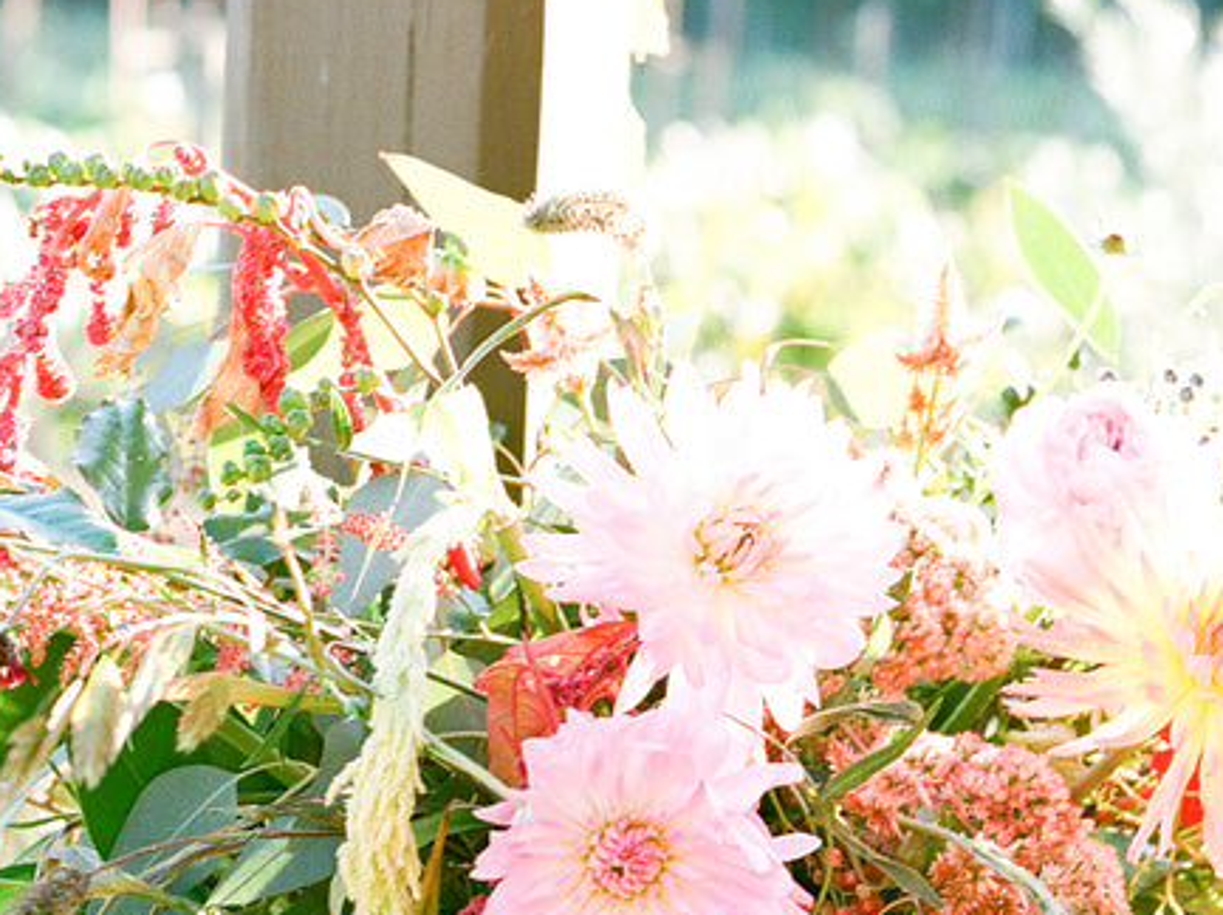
Determine the physical width of the pink dahlia flower at column 727, row 540. I need it in metres. about 0.11 m
Estimate depth: the pink dahlia flower at column 727, row 540. I need it in metres. about 1.32 m
